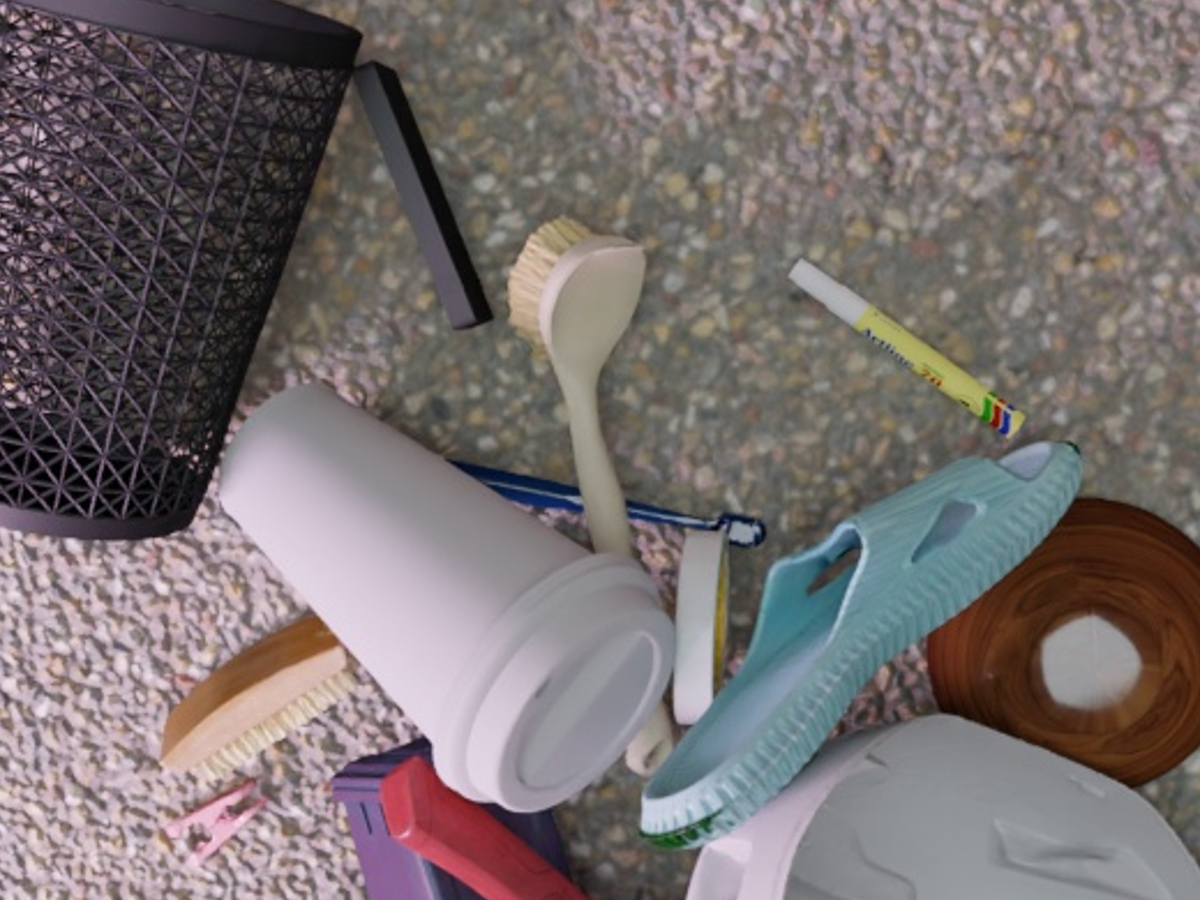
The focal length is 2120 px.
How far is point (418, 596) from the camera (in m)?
0.931
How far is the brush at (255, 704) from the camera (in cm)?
108.7
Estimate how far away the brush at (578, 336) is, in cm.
102.4
